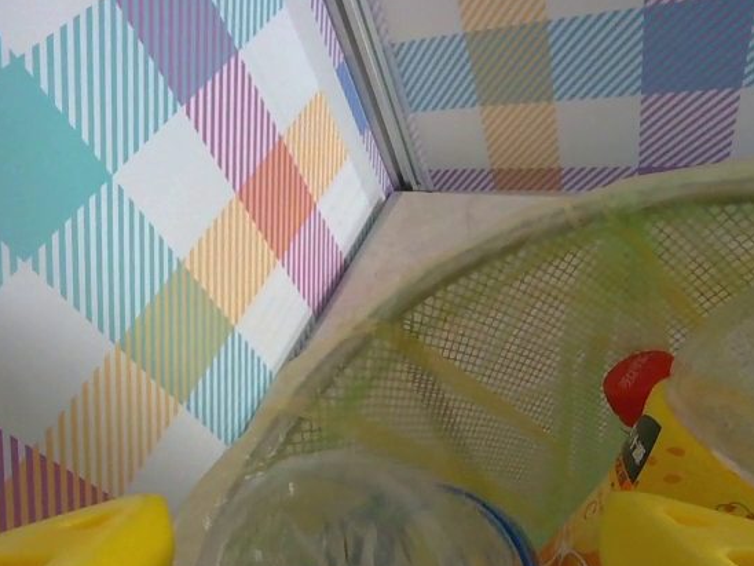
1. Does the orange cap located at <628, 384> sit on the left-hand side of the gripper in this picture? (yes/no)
no
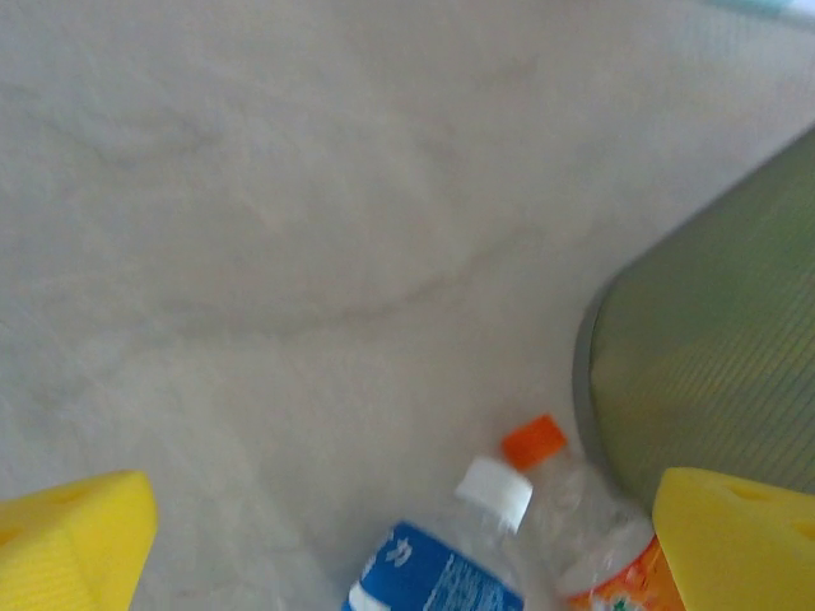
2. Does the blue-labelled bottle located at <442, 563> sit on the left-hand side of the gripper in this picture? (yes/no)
no
